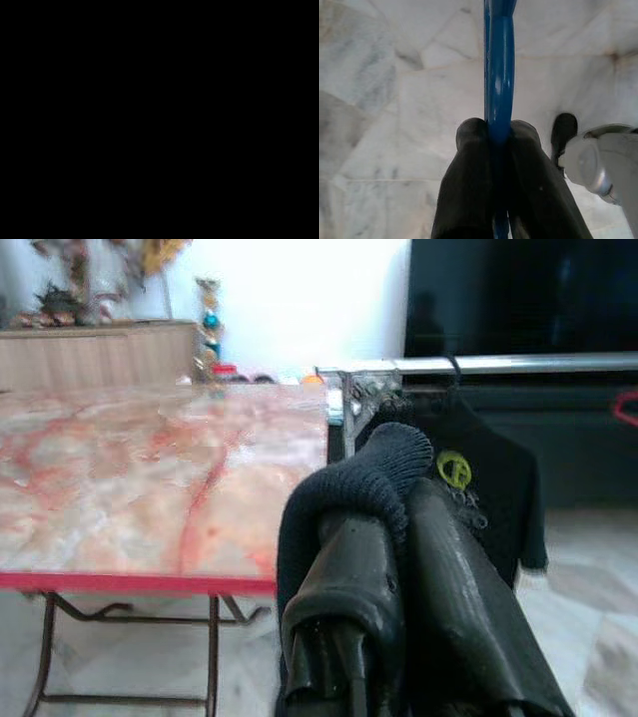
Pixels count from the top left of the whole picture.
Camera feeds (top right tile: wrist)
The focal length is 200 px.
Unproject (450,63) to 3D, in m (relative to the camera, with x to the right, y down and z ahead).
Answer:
(-0.098, -0.179, 0.641)

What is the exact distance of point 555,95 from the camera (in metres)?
0.602

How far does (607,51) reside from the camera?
574 millimetres

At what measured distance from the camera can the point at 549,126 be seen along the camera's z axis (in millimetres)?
614

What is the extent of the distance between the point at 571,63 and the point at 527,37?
148 millimetres

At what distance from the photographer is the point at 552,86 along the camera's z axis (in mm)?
600

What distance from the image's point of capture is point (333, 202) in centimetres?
76.0

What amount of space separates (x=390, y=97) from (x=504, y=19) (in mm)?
696

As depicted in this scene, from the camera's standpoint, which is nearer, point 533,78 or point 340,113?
point 533,78

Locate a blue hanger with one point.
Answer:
(499, 75)

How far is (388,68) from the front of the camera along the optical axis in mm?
676

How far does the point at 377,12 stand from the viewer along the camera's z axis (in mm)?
670

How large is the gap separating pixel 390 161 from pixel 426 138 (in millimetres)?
163

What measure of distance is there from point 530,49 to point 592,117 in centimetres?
27.2

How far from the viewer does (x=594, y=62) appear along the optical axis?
58.1 centimetres

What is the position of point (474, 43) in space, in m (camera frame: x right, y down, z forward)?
(-0.023, -0.236, 0.626)

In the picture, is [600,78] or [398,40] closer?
[600,78]
